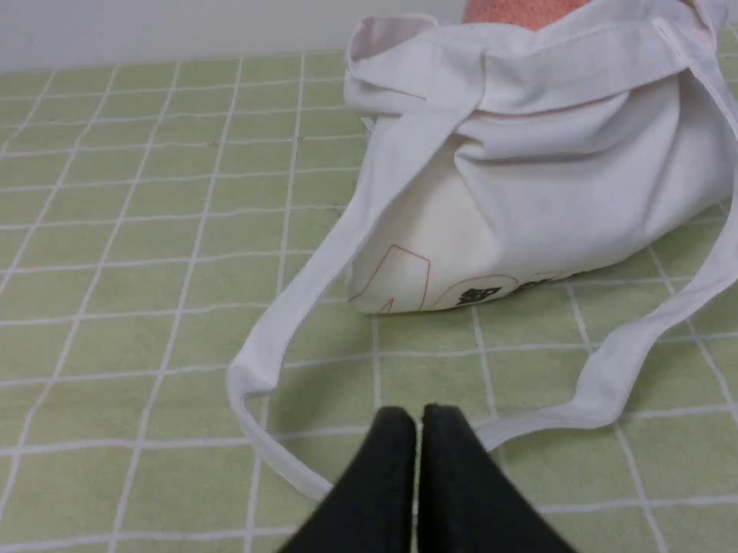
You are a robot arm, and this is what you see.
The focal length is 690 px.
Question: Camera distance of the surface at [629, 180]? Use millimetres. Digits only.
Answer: 287

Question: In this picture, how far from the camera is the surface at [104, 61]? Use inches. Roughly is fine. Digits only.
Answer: 21

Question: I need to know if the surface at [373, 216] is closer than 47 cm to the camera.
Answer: yep

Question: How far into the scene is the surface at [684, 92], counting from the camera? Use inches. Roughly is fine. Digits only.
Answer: 11

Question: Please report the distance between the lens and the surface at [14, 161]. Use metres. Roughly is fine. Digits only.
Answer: 0.44

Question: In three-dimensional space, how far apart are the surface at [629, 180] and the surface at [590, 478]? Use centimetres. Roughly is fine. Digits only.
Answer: 12

